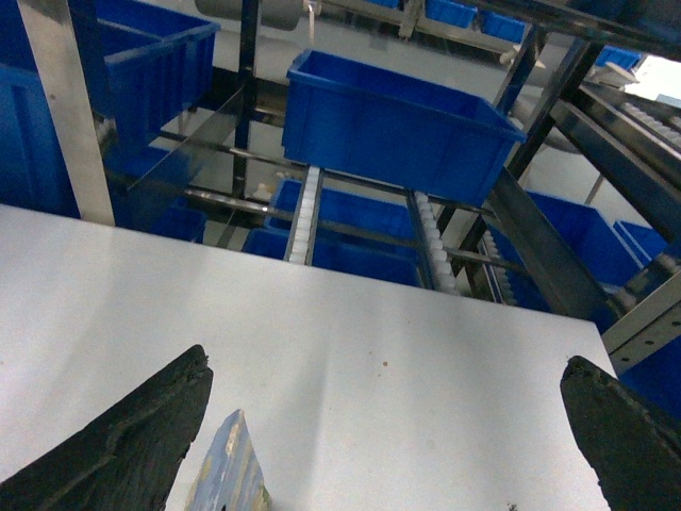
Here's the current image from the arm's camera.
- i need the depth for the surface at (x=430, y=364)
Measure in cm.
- The surface at (x=430, y=364) sits about 43.3 centimeters away.
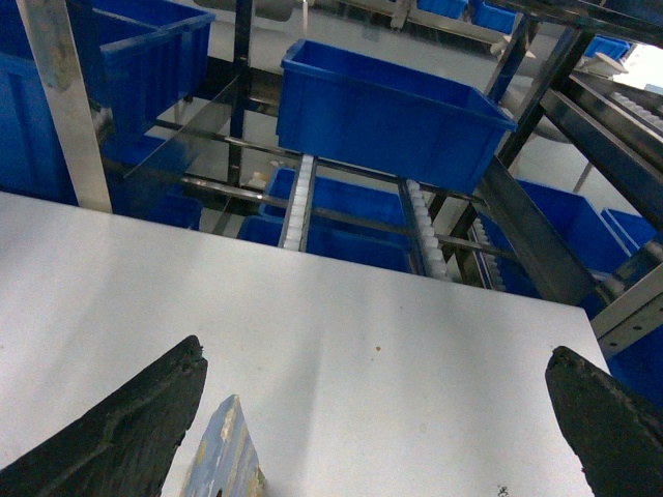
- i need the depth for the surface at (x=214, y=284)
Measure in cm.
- The surface at (x=214, y=284) sits about 42.6 centimeters away.
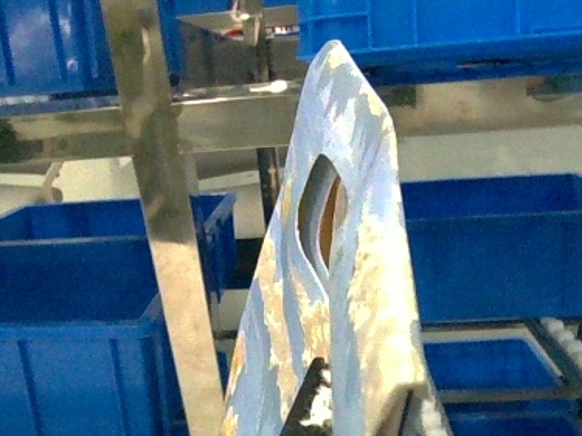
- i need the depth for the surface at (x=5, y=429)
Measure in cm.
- The surface at (x=5, y=429) sits about 65.2 centimeters away.
